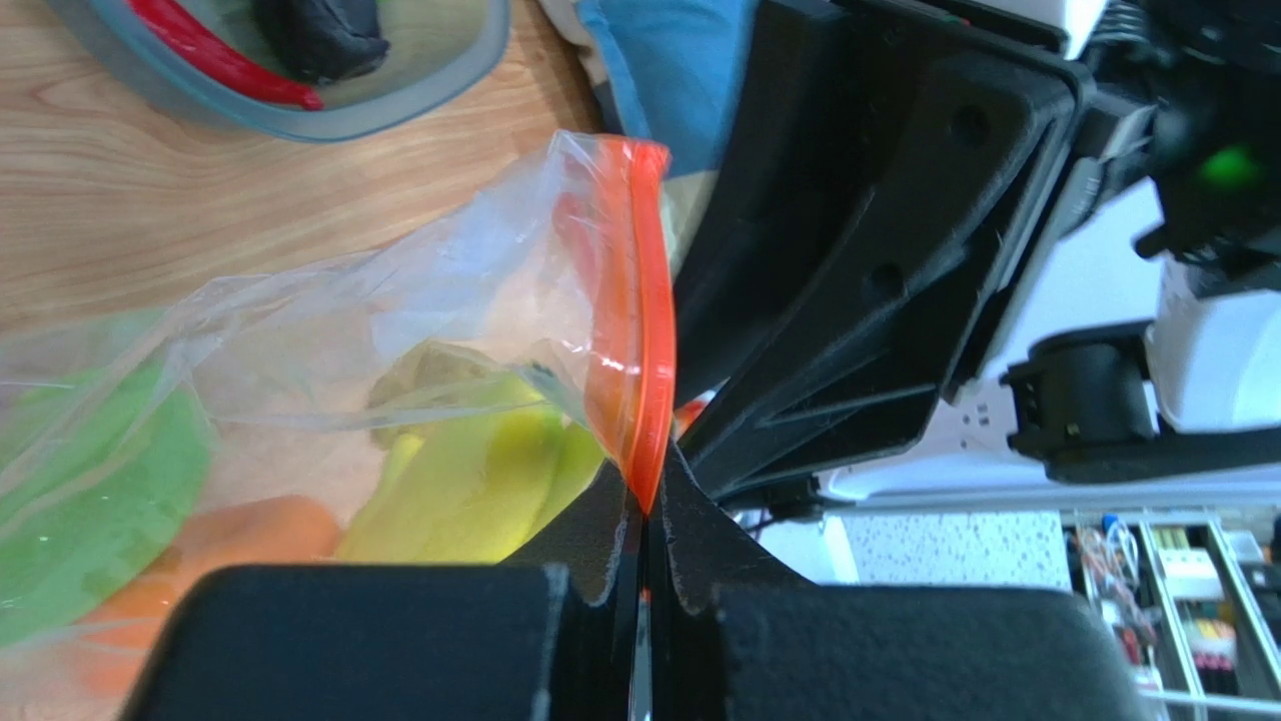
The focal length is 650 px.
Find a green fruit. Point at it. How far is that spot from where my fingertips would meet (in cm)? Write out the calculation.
Where the fingertips would meet: pixel (646, 450), depth ≈ 14.9 cm
Green fruit: pixel (95, 507), depth ≈ 24.7 cm
Forward = object depth - fingertip depth = 24.7 - 14.9 = 9.8 cm
Right of the fingertips ≈ -21.3 cm
Down from the fingertips ≈ 3.5 cm
Straight-line distance = sqrt(forward^2 + right^2 + down^2) = sqrt(9.8^2 + (-21.3)^2 + 3.5^2) = 23.7 cm
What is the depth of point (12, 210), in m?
0.25
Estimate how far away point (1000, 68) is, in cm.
11.6
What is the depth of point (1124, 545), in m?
4.00
